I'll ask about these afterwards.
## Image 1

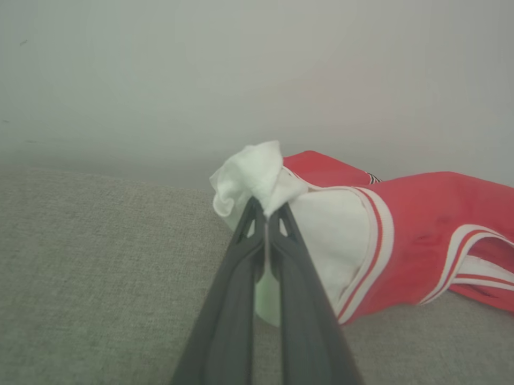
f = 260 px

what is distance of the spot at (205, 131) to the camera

I'd say 327 mm.

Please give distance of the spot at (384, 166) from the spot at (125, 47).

Best guess: 333 mm.

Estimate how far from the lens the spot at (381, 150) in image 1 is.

The depth is 319 mm.

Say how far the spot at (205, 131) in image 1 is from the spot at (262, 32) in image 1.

It comes to 132 mm.

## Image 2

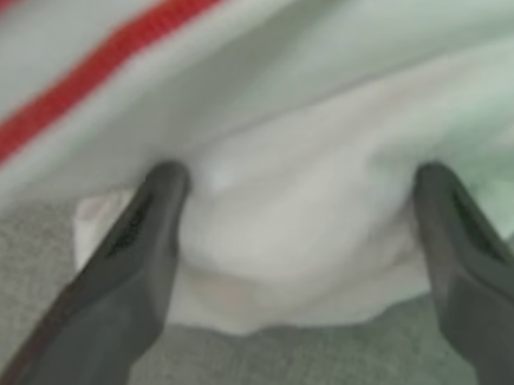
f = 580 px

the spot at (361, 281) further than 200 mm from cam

no

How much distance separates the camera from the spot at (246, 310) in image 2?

That's 99 mm.

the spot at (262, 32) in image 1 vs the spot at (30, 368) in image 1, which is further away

My answer is the spot at (262, 32) in image 1.

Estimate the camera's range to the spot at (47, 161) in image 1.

I'd estimate 388 mm.

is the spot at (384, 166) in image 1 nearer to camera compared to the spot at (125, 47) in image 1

no

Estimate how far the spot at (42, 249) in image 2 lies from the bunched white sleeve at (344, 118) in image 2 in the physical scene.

Best guess: 58 mm.

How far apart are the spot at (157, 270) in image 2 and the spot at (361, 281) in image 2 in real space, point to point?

My estimate is 34 mm.

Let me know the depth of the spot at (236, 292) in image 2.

It's about 98 mm away.

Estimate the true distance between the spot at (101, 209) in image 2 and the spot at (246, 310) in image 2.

About 31 mm.

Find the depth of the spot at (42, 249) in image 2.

Looks like 105 mm.

